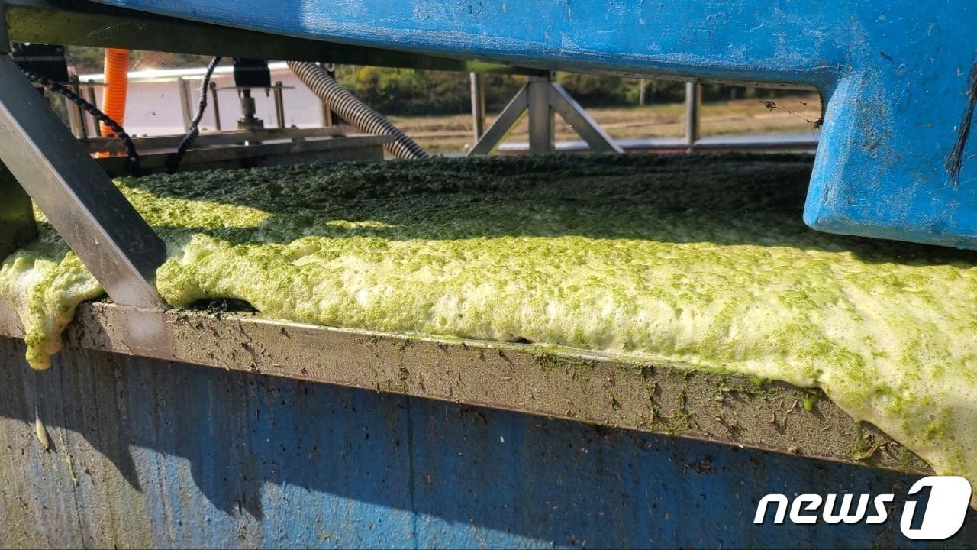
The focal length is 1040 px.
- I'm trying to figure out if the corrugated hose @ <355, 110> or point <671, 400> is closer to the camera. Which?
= point <671, 400>
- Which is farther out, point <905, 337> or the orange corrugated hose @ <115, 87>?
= orange corrugated hose @ <115, 87>
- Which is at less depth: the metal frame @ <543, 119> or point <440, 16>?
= point <440, 16>
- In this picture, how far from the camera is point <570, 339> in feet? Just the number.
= 5.3
